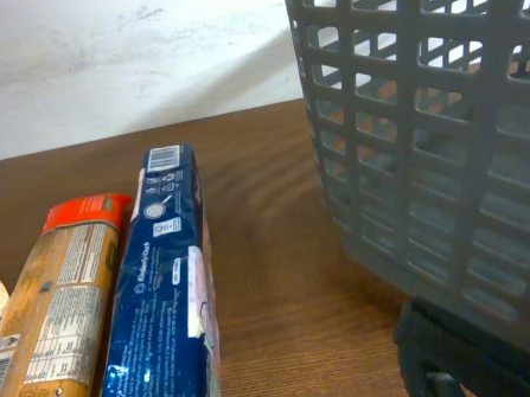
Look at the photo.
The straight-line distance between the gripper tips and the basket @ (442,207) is sixteen centimetres.
